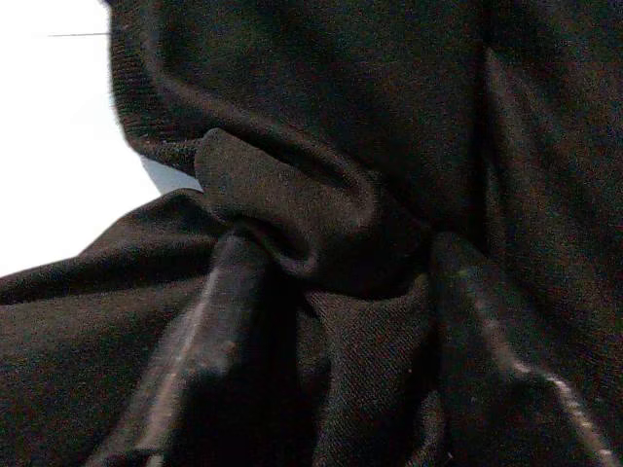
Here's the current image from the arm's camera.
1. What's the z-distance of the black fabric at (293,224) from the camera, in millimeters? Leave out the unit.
78
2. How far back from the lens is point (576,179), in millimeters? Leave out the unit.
86
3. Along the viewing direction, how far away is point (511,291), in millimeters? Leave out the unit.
69
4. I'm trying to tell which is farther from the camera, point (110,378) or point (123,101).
point (123,101)
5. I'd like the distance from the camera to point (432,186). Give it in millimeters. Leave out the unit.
88
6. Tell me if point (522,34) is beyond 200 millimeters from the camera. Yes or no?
No
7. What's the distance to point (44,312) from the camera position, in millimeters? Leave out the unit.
78
